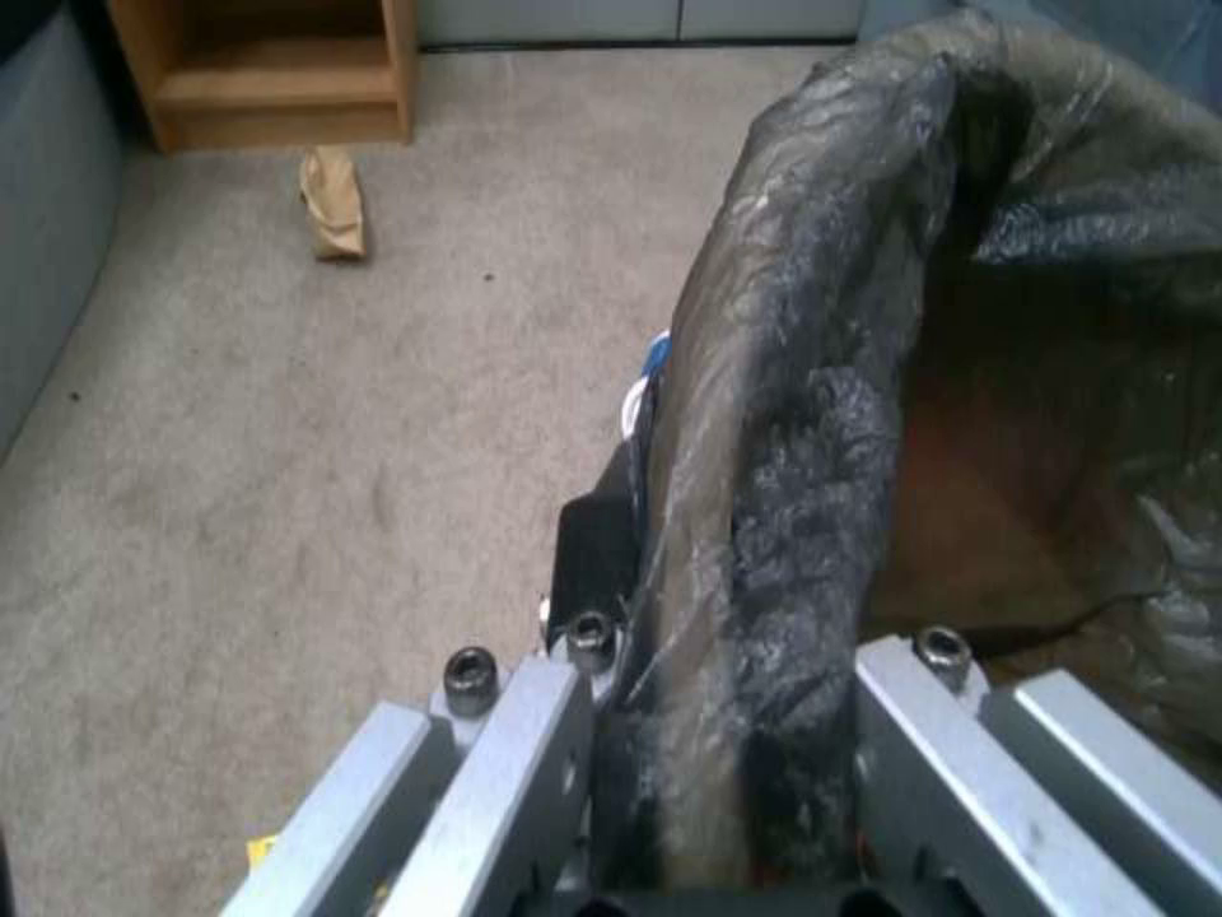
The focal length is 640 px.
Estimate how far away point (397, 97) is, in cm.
113.1
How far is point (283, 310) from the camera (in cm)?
87.9
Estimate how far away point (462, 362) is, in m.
0.847
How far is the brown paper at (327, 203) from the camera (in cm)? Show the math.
True size ≈ 7.6 cm
Edge pixels: (308, 208), (360, 197)
Apparent size = √((360 - 308)² + (208 - 197)²) = 53 px
Distance = focal length × true size / apparent size = 640 × 7.6 / 53 = 91.8 cm
